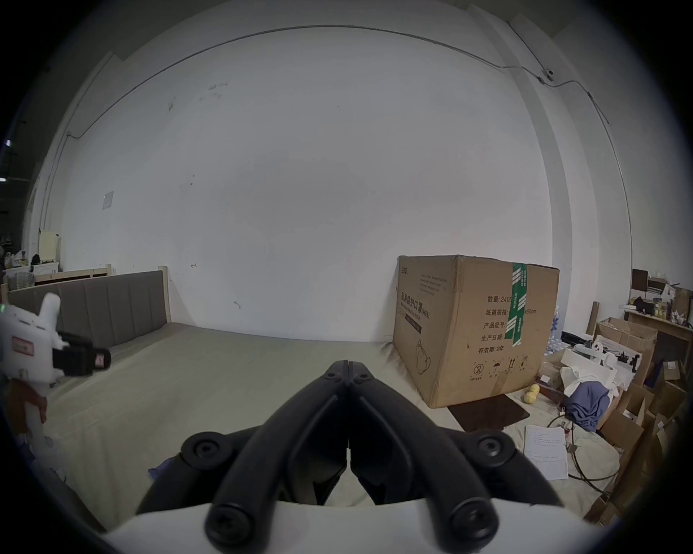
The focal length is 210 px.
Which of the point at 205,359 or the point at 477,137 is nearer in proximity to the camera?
the point at 205,359

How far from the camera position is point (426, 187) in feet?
3.533

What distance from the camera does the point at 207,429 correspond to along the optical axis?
36.1 cm

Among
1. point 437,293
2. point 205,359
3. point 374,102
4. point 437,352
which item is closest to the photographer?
point 437,352

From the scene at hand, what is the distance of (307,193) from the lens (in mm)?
1065

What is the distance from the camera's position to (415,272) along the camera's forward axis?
0.855 meters

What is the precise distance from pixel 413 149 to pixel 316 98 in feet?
2.373

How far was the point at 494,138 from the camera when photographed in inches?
40.92

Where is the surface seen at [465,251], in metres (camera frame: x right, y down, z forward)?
(0.730, -0.159, 1.120)

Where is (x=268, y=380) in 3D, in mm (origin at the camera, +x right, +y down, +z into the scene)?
(-287, 380, 661)

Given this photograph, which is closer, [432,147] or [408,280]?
[408,280]

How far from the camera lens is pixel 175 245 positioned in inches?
41.30

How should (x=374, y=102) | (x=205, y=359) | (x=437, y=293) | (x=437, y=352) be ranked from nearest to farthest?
1. (x=437, y=352)
2. (x=437, y=293)
3. (x=205, y=359)
4. (x=374, y=102)

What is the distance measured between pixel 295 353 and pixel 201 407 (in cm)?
51.6

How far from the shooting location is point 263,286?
1102 mm

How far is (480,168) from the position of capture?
106.4 centimetres

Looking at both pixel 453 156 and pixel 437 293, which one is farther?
pixel 453 156

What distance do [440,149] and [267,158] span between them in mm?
1067

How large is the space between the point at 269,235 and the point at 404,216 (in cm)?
76.6

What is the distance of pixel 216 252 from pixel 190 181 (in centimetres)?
55.3

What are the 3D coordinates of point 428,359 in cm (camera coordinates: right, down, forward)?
(28.1, 28.1, 63.4)

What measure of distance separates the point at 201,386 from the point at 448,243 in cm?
138.0

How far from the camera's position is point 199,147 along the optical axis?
98.8 cm
